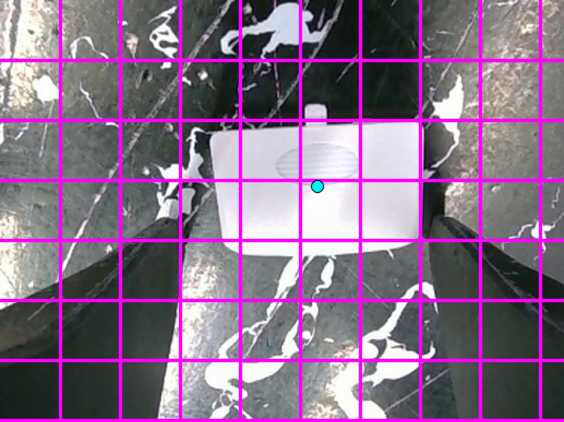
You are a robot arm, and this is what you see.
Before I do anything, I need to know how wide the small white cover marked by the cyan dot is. roughly 4.8 cm
